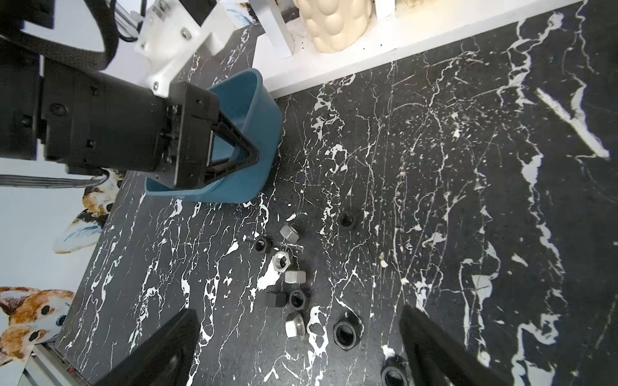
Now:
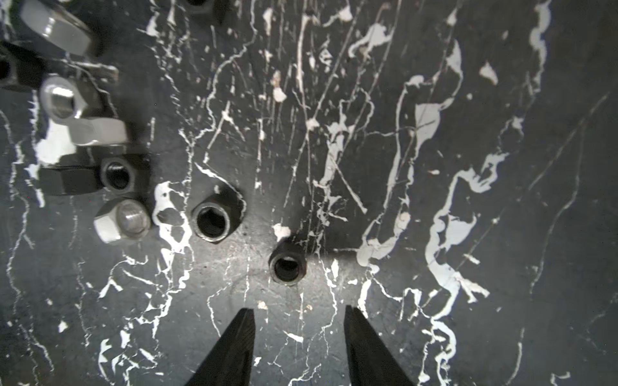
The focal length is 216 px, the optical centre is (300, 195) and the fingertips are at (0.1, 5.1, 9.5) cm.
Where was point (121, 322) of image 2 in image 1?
out of view
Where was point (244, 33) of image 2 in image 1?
[365, 234]
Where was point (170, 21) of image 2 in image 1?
[330, 229]
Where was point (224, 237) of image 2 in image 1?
[351, 347]
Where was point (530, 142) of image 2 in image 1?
[576, 308]
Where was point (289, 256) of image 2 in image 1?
[395, 371]
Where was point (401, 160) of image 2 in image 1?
[470, 310]
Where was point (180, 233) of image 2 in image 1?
[321, 341]
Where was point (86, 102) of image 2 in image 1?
[290, 262]
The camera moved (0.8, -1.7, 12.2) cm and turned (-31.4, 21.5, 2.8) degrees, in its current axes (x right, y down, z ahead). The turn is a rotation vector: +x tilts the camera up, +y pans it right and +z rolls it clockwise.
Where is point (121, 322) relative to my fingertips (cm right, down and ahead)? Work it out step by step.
In image 1: out of view, so can't triangulate
Depth ≈ 15.6 cm
Right of the camera ≈ -12.9 cm
Down from the camera ≈ 8.5 cm
Offset = (right, down, depth) - fingertips = (-12.9, 8.5, 15.6) - (0.1, 5.1, 9.5) = (-13.0, 3.4, 6.1) cm
Between the fingers? no
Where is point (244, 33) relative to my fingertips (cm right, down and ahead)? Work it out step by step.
In image 1: (365, 234)
Lens distortion: small, but non-square pixels can throw off triangulation
Depth ≈ 11.4 cm
Right of the camera ≈ -2.9 cm
Down from the camera ≈ -8.0 cm
Offset = (right, down, depth) - fingertips = (-2.9, -8.0, 11.4) - (0.1, 5.1, 9.5) = (-3.0, -13.1, 1.9) cm
Between the fingers? no
